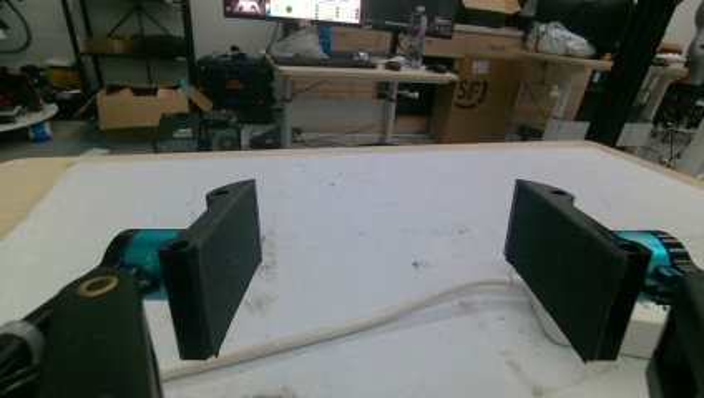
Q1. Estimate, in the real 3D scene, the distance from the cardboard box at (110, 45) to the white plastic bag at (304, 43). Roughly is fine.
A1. about 174 cm

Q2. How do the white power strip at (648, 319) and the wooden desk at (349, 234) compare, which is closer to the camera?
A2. the white power strip

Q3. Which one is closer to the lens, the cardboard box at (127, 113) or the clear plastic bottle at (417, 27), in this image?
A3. the clear plastic bottle

